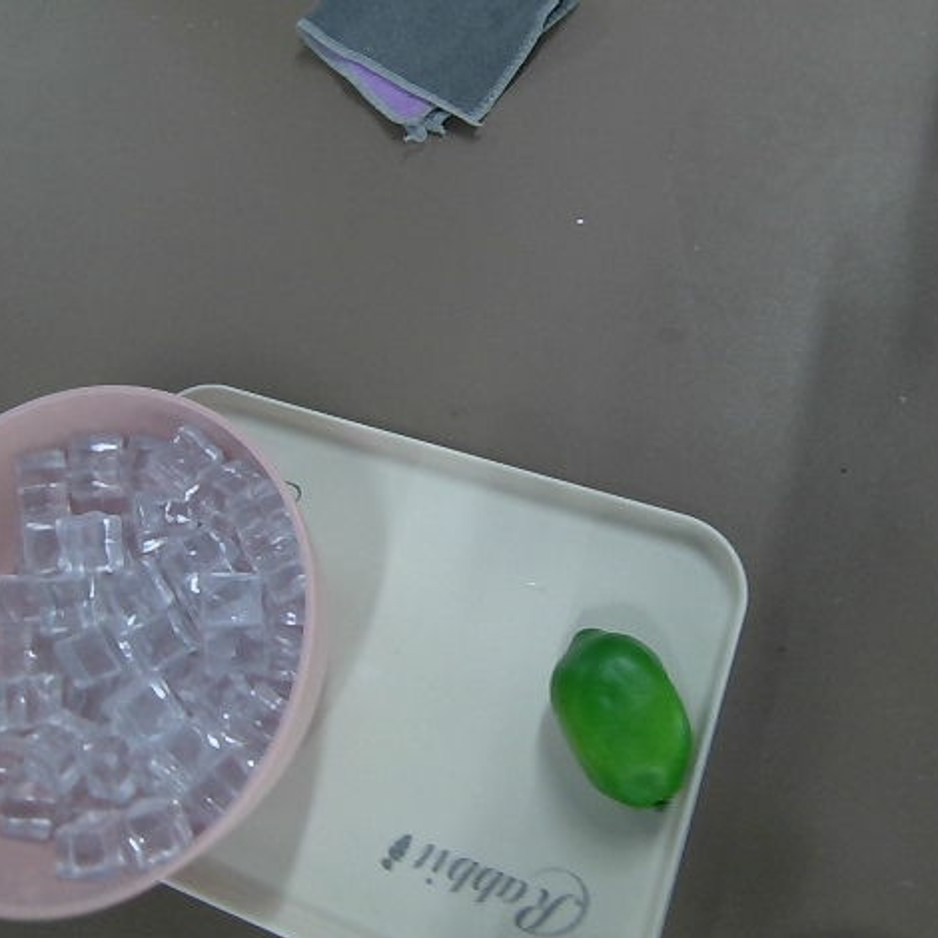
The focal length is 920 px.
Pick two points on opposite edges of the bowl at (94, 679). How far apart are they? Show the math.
Real size ≈ 20.1 cm
Opposite edges: (94, 388), (94, 911)
Apparent size = 911 - 388 = 523 px
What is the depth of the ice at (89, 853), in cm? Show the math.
Real size ≈ 2.4 cm
Opposite edges: (88, 811), (91, 879)
Apparent size = sqrt((91 - 88)^2 + (879 - 811)^2) = 68 px
Distance from the camera = focal length * real size / apparent size = 920 * 2.4 / 68 = 32.5 cm
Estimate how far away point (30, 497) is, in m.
0.400
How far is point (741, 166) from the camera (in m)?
0.476
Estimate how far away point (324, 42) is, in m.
0.536
